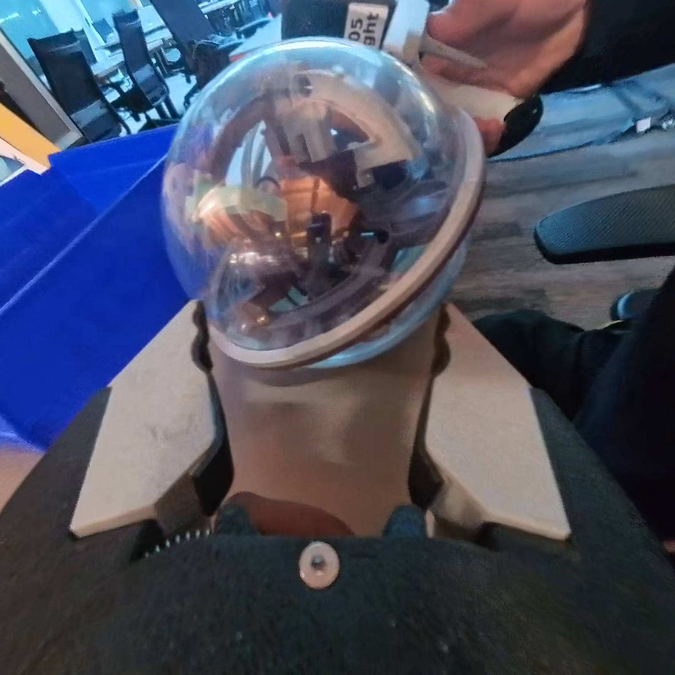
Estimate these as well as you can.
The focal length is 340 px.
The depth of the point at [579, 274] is 1207 mm.
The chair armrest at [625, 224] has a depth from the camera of 338 mm.
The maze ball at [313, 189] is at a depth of 118 mm.
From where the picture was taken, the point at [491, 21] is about 196 mm away.
